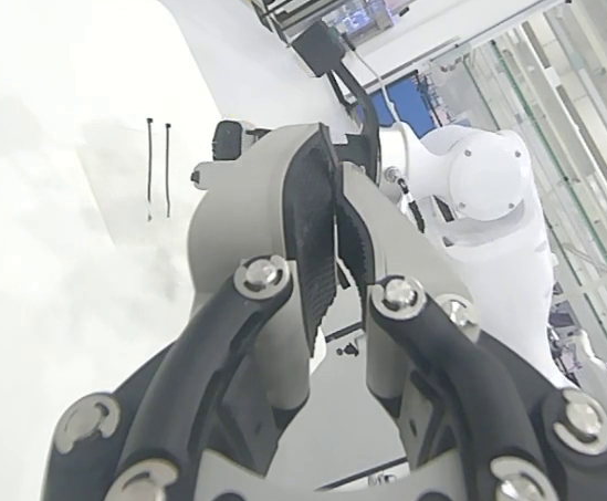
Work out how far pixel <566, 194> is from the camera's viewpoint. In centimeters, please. About 484.7 cm.
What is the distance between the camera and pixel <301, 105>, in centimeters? I'd say 348.9 cm.
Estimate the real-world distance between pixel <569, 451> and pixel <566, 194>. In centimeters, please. I get 549.2 cm.
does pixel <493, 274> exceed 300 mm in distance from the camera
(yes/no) yes
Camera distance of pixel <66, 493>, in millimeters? Pixel <66, 493> sits about 76 mm away.
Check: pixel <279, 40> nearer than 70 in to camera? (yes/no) no
